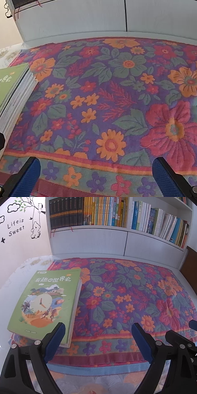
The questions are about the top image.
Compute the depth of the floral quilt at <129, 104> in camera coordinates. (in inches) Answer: It's roughly 10.7 inches from the lens.
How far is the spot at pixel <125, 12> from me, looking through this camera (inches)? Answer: I'd say 18.9 inches.
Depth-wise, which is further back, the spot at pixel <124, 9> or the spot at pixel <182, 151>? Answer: My answer is the spot at pixel <124, 9>.
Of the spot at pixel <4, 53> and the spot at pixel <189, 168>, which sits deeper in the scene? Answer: The spot at pixel <4, 53> sits farther back.
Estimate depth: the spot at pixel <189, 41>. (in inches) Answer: It's about 17.5 inches away.
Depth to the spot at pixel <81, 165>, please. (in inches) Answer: Around 8.0 inches.
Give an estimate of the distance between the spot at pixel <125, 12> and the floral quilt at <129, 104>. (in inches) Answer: About 15.6 inches.
